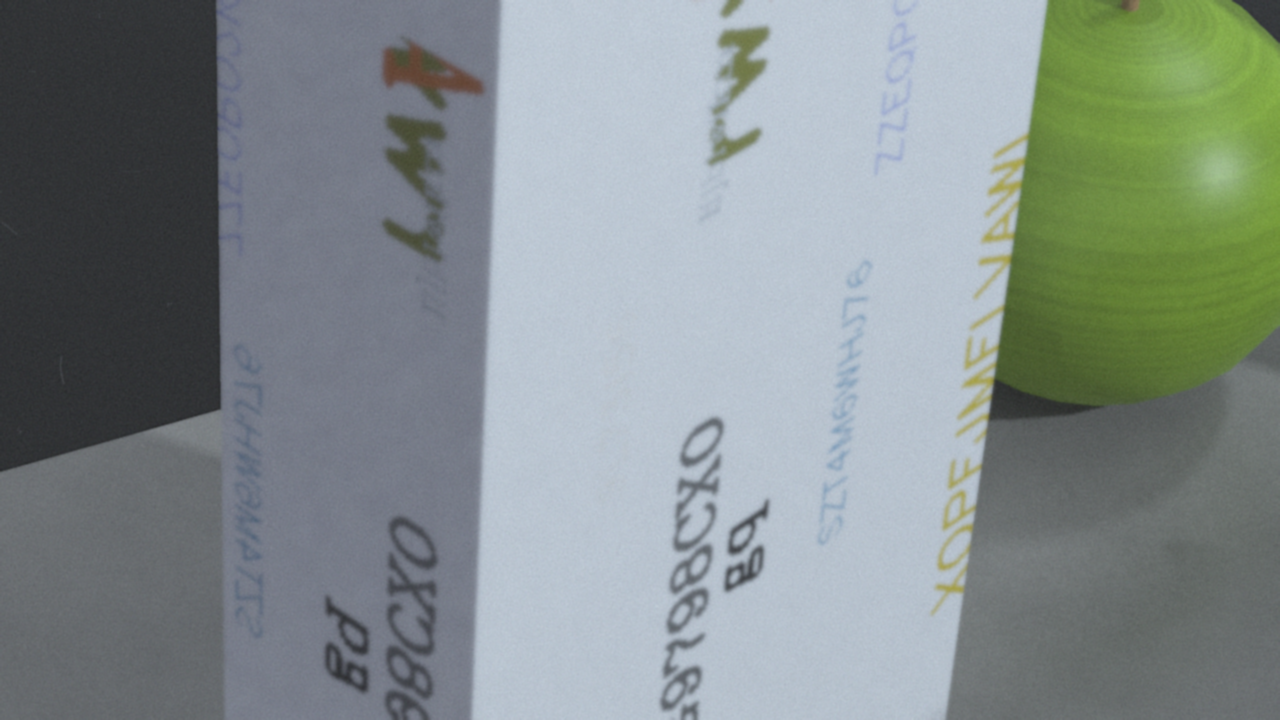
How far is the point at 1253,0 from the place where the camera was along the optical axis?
6.287 feet

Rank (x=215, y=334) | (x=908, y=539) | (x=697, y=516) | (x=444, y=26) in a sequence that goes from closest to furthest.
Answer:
1. (x=444, y=26)
2. (x=697, y=516)
3. (x=908, y=539)
4. (x=215, y=334)

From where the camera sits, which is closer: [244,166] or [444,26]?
[444,26]

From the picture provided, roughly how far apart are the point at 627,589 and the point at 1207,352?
0.152m

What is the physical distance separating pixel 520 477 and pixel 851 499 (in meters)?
0.069

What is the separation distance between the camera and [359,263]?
39.0 cm

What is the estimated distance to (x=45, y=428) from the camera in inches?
62.40

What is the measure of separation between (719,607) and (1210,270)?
0.417ft

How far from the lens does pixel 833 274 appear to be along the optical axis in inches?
16.79

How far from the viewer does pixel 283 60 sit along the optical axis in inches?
15.13

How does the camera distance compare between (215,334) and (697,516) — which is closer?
(697,516)

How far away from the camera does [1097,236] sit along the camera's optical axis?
0.534 metres

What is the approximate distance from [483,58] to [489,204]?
0.053ft

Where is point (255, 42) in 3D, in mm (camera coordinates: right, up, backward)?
(-39, 32, -386)

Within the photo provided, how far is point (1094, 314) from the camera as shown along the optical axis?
54.0 centimetres

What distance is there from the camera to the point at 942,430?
464mm

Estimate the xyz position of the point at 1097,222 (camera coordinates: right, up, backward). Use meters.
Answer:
(0.064, 0.019, -0.534)

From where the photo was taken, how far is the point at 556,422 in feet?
1.302

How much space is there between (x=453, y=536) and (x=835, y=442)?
6.3 cm

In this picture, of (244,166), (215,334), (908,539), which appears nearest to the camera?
(244,166)

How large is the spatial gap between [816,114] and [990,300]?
0.190ft

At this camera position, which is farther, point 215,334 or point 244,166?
point 215,334

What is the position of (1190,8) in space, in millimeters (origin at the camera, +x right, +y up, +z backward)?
(79, 51, -550)
